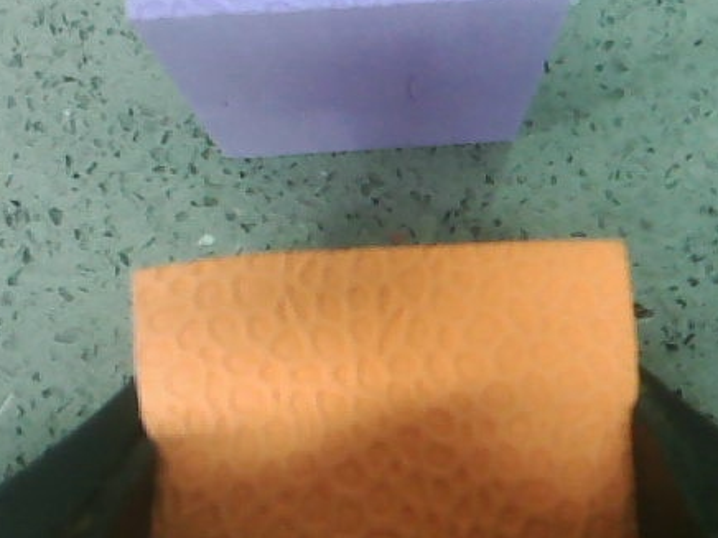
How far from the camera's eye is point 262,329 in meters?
0.10

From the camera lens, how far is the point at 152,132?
16.8cm

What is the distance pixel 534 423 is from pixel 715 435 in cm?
2.0

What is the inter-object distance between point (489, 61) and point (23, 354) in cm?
10.5

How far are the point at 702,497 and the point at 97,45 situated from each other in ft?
0.48

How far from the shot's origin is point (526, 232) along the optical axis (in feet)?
0.52

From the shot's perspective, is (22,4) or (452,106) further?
(22,4)

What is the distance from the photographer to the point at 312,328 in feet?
0.31

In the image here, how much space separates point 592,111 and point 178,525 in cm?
11.4

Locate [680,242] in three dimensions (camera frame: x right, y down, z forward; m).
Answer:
(0.063, -0.005, 0.156)

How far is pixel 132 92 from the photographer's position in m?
0.17

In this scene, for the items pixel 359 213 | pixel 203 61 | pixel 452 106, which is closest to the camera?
pixel 203 61

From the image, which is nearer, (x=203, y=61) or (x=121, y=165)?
(x=203, y=61)

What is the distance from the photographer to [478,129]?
15.3cm

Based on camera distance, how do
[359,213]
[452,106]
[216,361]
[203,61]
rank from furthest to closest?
[359,213] → [452,106] → [203,61] → [216,361]

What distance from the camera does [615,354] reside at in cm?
9.7

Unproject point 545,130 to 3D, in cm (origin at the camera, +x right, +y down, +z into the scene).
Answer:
(3.8, -2.8, 16.2)

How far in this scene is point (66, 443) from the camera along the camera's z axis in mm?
91

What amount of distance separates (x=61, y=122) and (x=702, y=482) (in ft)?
0.46

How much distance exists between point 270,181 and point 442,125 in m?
0.04

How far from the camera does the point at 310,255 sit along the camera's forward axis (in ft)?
0.32

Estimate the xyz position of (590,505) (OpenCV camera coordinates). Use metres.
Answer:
(0.027, 0.027, 0.095)

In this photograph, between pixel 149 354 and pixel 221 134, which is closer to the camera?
pixel 149 354
